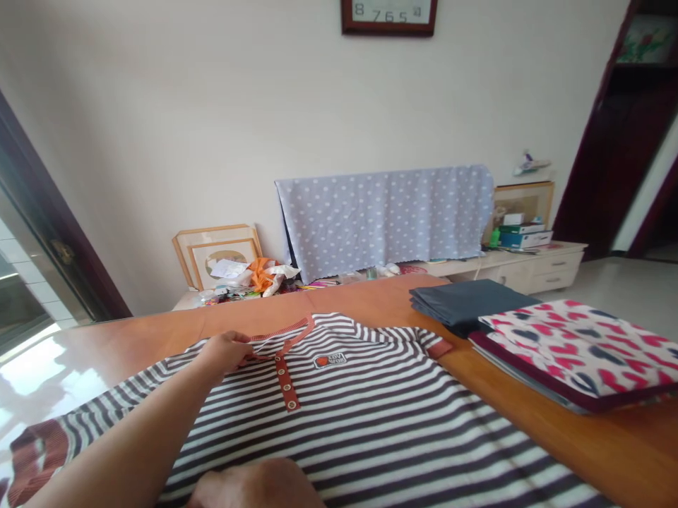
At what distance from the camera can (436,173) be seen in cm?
141.8

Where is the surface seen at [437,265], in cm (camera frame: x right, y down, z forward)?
(63.2, 11.0, 163.2)

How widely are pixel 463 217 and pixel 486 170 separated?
1.213ft

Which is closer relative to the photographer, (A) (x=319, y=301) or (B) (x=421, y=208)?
(A) (x=319, y=301)

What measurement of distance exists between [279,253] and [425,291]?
100.4cm

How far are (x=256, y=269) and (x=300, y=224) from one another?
0.410m

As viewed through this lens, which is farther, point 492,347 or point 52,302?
point 52,302

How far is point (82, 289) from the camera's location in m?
0.865

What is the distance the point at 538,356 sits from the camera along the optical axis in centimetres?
36.0

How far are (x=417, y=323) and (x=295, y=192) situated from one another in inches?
35.81

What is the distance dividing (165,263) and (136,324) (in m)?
0.797

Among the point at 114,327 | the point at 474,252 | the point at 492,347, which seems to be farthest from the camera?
the point at 474,252

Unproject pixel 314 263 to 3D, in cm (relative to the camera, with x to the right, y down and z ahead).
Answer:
(-14.7, 7.5, 127.5)

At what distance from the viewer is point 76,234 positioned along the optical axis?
0.853 meters

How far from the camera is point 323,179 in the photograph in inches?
45.43

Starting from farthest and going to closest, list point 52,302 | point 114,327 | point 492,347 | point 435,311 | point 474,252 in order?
1. point 474,252
2. point 52,302
3. point 114,327
4. point 435,311
5. point 492,347

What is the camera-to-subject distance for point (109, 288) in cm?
96.4

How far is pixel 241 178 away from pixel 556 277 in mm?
2525

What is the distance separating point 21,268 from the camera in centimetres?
85.1

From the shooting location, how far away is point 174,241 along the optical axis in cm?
118.4

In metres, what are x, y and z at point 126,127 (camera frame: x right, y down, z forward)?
(-0.961, -0.769, 0.900)

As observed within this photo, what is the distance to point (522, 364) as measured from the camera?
37.3 centimetres

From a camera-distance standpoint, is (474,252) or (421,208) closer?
(421,208)
